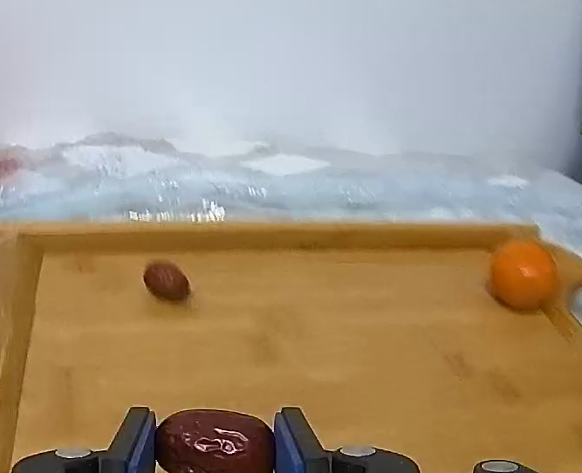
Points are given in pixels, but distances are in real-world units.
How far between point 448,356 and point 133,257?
0.190 m

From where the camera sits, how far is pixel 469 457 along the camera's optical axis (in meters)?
0.270

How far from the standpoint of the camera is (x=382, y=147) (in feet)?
2.497

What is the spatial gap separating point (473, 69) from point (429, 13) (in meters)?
0.091

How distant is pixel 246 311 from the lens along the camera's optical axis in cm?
34.7

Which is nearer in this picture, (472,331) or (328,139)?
(472,331)

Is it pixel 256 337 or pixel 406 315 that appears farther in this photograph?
pixel 406 315

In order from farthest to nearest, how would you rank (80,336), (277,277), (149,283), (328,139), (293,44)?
(328,139)
(293,44)
(277,277)
(149,283)
(80,336)

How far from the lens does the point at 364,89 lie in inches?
28.50

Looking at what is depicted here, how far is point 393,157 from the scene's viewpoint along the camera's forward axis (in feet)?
2.360

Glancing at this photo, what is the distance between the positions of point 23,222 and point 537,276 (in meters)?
0.311

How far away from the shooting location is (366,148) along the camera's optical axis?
29.81 inches

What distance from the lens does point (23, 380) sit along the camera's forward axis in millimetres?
275

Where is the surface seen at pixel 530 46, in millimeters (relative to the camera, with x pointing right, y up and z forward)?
(300, 235, 748)

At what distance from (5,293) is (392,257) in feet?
0.786

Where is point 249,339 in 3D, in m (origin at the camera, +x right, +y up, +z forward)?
(-0.020, -0.052, 0.327)

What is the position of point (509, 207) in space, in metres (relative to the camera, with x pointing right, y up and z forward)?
(0.198, 0.028, 0.569)

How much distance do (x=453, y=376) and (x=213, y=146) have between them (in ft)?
1.406

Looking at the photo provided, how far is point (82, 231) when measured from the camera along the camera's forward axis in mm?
373

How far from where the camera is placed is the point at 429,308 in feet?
1.224

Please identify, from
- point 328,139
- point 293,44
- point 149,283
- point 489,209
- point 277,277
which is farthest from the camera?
point 328,139

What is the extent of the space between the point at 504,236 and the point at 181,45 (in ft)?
1.275
